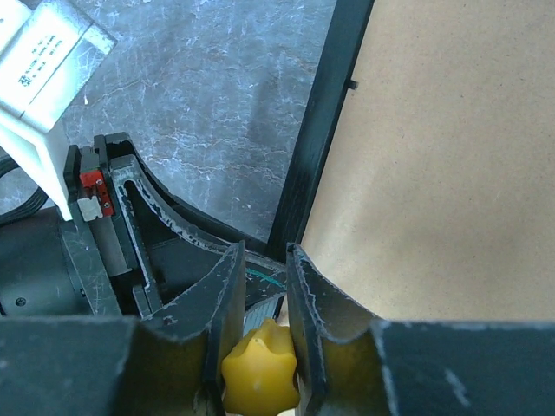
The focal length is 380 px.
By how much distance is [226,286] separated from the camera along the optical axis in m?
0.096

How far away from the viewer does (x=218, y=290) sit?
0.308ft

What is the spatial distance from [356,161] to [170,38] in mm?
186

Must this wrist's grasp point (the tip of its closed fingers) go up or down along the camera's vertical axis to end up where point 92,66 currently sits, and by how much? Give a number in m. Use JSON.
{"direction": "up", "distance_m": 0.066}

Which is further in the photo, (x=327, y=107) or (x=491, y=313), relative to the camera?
(x=327, y=107)

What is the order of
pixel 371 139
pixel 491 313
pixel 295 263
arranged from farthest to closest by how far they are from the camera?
pixel 371 139 > pixel 491 313 > pixel 295 263

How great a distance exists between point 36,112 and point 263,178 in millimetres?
149

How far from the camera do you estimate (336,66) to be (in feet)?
0.674

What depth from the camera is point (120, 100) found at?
1.048 feet

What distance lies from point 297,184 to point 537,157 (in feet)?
0.381

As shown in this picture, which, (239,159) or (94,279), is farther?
(239,159)

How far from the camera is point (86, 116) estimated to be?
1.121 feet

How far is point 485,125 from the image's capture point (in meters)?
0.175

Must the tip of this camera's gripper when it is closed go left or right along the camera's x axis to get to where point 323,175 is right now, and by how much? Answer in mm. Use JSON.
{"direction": "right", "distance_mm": 30}

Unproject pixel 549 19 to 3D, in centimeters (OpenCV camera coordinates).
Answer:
(11.9, -8.3, 16.6)

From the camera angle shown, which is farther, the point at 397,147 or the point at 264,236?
the point at 264,236

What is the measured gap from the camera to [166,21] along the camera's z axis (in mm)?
289

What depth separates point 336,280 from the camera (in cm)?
21.2

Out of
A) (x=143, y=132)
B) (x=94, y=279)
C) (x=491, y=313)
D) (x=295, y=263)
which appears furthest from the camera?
(x=143, y=132)

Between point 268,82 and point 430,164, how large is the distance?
0.392ft

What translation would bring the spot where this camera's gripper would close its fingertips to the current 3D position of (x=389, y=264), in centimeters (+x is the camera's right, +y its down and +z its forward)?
(6.4, 1.2, 4.8)

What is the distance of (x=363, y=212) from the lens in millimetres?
202

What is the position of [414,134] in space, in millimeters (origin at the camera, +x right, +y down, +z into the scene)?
(68, -37, 189)

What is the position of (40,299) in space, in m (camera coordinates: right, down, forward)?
(-0.096, 0.037, 0.149)

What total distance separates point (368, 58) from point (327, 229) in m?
0.095

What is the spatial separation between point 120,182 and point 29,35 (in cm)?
5.5

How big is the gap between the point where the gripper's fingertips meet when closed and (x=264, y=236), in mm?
106
